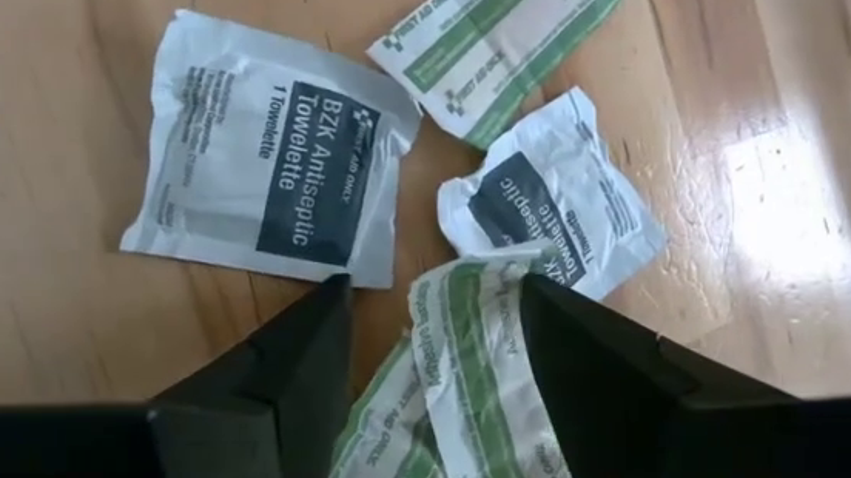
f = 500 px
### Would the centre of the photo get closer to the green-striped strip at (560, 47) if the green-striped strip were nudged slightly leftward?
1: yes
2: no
1: yes

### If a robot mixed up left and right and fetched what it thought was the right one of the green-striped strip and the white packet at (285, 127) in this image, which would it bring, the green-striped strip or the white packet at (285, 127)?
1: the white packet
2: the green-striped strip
1: the white packet

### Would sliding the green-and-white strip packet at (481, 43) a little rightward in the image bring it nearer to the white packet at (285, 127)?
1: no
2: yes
1: no

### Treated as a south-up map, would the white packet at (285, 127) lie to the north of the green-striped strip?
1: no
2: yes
2: yes

